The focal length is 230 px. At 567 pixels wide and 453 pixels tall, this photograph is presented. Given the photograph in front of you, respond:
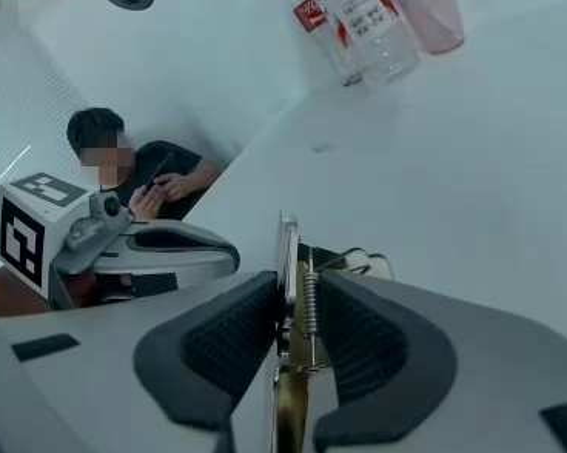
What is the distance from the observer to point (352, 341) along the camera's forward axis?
0.087 metres

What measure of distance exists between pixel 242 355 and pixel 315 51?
51.4 cm

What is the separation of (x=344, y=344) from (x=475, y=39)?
419mm

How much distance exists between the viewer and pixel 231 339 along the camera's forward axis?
85mm

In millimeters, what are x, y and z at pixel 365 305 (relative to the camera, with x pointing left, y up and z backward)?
(-27, -27, -77)

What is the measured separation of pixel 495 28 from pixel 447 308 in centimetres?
40.5

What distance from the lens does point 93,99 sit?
0.912 metres

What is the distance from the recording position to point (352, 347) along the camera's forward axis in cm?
8.7

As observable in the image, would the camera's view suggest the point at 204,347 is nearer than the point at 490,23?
Yes

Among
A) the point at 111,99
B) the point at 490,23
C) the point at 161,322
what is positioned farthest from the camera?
the point at 111,99

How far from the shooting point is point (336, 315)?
0.095 meters

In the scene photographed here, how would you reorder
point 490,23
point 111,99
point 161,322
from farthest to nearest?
point 111,99
point 490,23
point 161,322

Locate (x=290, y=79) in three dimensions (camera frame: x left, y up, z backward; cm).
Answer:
(-1.2, 34.8, -47.9)

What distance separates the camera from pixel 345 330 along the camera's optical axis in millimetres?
90

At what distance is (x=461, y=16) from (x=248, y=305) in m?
0.448

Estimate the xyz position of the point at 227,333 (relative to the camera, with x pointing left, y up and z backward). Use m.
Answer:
(0.019, -0.038, -0.082)

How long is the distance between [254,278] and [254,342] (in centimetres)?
2.7

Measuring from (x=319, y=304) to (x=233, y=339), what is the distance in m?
0.041

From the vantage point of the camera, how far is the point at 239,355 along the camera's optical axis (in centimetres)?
9.0

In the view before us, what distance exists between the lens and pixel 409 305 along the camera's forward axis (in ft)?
0.238

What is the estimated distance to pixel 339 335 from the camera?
0.309 feet
